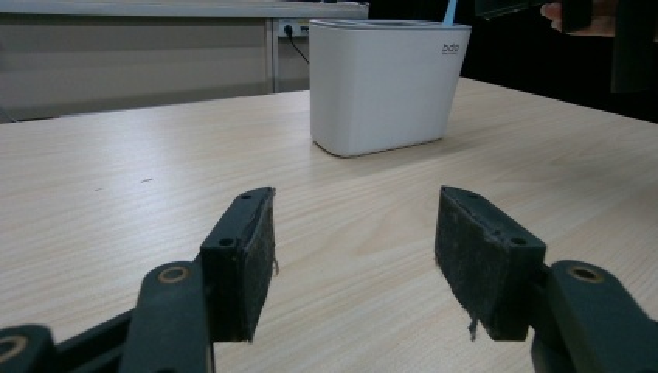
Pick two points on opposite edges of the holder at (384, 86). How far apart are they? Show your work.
Actual span ≈ 14.5 cm
Edges: (311, 90), (460, 70)
Span in pixels = √((460 - 311)² + (90 - 70)²) = 150 px
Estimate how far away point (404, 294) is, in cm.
17.4
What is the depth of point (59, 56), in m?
1.22
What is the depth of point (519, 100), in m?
0.55
